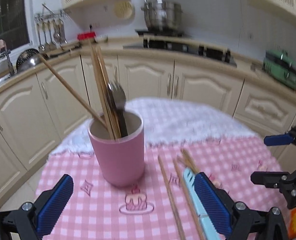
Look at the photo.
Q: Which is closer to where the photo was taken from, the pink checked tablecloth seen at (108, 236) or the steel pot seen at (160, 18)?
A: The pink checked tablecloth.
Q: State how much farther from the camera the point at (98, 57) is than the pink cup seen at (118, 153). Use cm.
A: Approx. 3 cm.
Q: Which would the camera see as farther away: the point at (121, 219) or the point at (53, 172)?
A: The point at (53, 172).
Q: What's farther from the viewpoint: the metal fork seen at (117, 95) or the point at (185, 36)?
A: The point at (185, 36).
